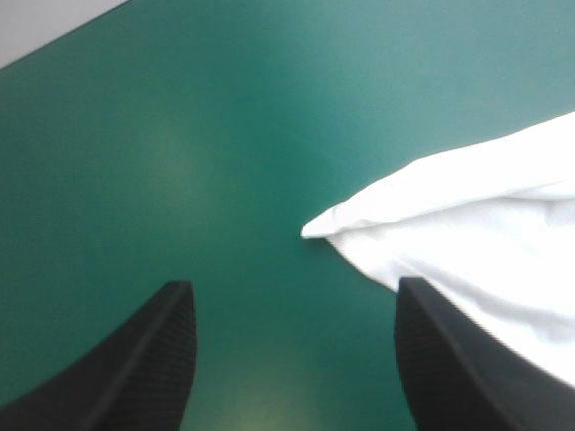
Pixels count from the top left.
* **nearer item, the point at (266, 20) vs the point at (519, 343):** The point at (519, 343).
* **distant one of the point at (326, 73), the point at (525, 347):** The point at (326, 73).
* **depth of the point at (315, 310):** 0.352 m.
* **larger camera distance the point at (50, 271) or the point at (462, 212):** The point at (50, 271).
